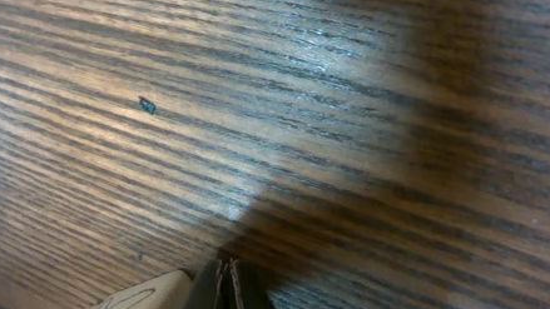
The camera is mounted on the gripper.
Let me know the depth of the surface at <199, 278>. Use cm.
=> 8.1 cm.
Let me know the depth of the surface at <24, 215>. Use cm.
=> 11.3 cm.
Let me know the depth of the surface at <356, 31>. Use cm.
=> 7.4 cm.
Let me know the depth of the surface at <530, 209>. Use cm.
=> 7.7 cm.
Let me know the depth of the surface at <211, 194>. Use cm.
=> 9.3 cm.
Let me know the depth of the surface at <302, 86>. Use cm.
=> 8.0 cm.
